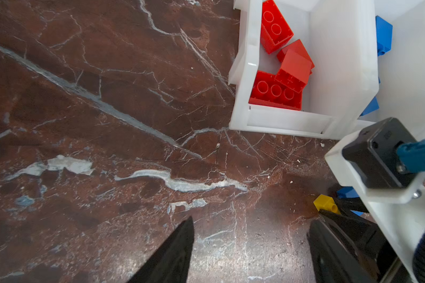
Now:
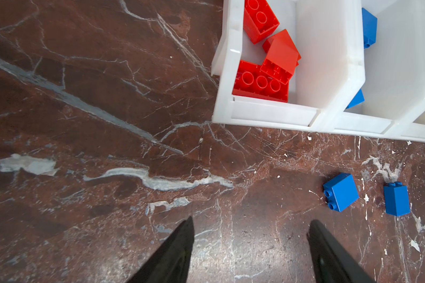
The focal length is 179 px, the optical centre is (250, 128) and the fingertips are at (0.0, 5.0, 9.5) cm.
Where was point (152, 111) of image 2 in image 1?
[174, 118]
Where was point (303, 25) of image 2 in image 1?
[317, 34]
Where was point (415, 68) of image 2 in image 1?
out of view
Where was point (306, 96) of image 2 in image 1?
[319, 103]
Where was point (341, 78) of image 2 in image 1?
[354, 87]
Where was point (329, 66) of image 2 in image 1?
[342, 75]
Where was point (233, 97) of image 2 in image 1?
[250, 106]
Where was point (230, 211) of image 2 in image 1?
[244, 214]
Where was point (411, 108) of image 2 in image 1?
out of view
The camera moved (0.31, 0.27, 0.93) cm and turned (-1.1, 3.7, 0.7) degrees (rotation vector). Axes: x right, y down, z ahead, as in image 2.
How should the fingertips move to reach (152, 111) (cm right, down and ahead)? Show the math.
Match in image 1: (174, 118)
Lens distortion: small
With the camera's turn undone = (174, 118) rotated by (1.1, -3.7, -0.7) degrees = (160, 115)
Disparity in x = 160 - 152 = 8 px, too small to triangulate
Depth by eye ~ 16.8 cm
Right of the camera = (x - centre x) * depth / focal length = (152 - 250) * 16.8 / 179 = -9.2 cm
Down from the camera = (y - centre y) * depth / focal length = (111 - 128) * 16.8 / 179 = -1.6 cm
Offset = (right, down, depth) - fingertips = (-9.2, -1.6, 16.8) - (0.0, 5.0, 9.5) = (-9.2, -6.6, 7.3) cm
Between the fingers? no
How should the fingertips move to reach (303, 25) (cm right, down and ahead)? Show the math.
Match in image 1: (317, 34)
Lens distortion: small
With the camera's turn undone = (317, 34) rotated by (1.1, -3.7, -0.7) degrees = (304, 31)
Disparity in y = 31 - 25 = 6 px, too small to triangulate
Depth by eye ~ 22.6 cm
Right of the camera ~ 6.7 cm
Down from the camera ~ -12.2 cm
Offset = (right, down, depth) - fingertips = (6.7, -12.2, 22.6) - (0.0, 5.0, 9.5) = (6.7, -17.2, 13.1) cm
Between the fingers? no
